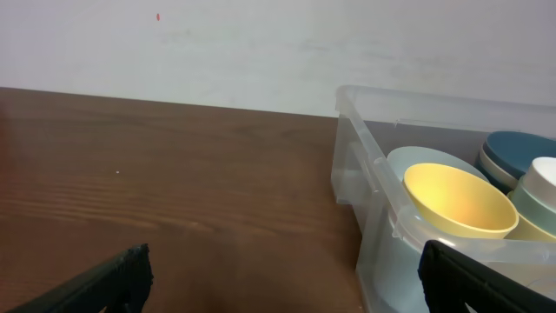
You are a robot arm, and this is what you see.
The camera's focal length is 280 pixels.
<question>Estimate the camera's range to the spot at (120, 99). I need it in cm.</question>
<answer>58.9 centimeters.</answer>
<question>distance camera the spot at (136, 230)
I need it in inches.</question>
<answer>It's roughly 12.1 inches from the lens.</answer>
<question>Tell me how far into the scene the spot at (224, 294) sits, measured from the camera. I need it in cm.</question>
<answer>That's 25.7 centimeters.</answer>
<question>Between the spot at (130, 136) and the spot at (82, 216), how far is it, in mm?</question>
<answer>approx 187 millimeters</answer>
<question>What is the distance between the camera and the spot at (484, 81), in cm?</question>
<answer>It's roughly 57.1 centimeters from the lens.</answer>
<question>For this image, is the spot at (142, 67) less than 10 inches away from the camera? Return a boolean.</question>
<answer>False</answer>
